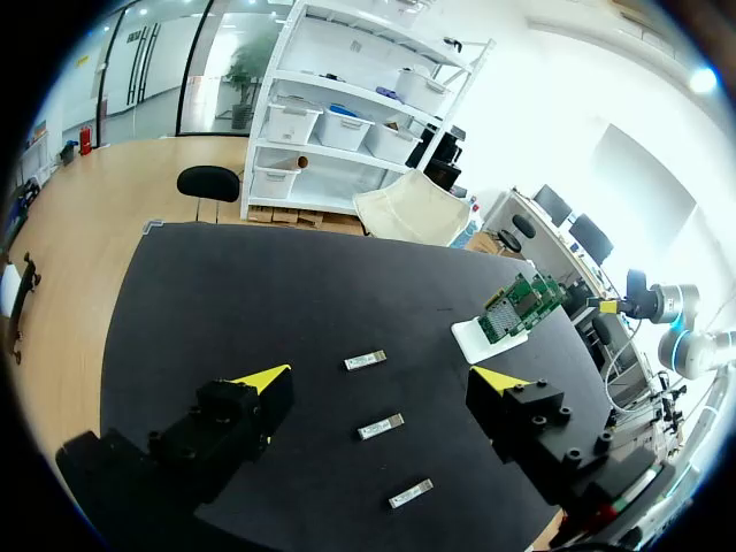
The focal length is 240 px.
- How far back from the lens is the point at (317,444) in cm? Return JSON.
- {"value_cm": 20.8}
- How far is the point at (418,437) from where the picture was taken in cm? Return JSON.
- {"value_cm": 25.4}
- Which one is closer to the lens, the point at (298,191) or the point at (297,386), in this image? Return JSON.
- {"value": "point at (297,386)"}
